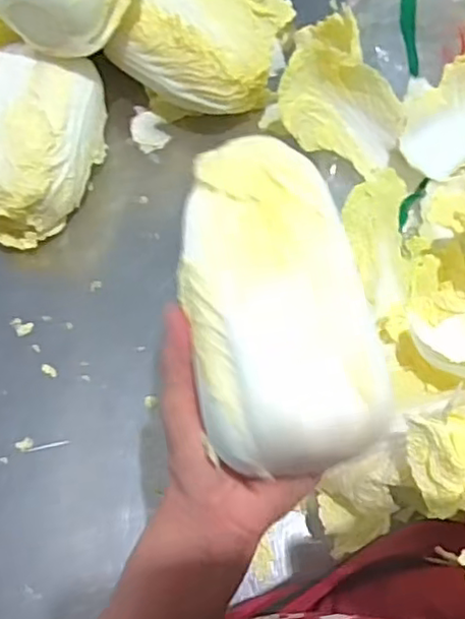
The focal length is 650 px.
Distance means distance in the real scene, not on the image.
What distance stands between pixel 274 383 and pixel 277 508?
0.094m

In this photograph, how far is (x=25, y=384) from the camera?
612 mm

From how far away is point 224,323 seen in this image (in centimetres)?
29.3

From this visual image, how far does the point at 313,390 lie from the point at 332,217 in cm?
9.5

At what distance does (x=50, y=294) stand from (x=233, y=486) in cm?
37.8

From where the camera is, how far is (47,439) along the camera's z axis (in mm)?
587

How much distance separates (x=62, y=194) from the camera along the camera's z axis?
0.633 m

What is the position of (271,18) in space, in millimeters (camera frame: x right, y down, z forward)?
(45, -303, 722)

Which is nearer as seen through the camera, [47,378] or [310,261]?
[310,261]

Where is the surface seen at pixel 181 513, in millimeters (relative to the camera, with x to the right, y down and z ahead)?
(-25, 104, 323)

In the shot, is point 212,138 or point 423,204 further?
point 212,138

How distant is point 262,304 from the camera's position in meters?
0.289

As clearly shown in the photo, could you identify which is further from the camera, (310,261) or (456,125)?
(456,125)

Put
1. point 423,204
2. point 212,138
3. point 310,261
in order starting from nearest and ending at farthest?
point 310,261, point 423,204, point 212,138

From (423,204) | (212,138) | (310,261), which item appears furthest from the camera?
(212,138)

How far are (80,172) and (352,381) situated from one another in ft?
1.468

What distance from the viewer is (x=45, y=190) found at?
615 millimetres

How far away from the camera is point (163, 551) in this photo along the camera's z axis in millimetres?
315

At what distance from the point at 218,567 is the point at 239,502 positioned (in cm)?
3.4

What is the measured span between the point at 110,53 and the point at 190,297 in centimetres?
44.8

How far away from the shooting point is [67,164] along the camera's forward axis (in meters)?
0.625

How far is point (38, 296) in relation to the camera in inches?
25.42

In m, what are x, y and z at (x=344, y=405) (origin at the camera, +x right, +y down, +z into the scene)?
(0.048, 0.042, 0.273)
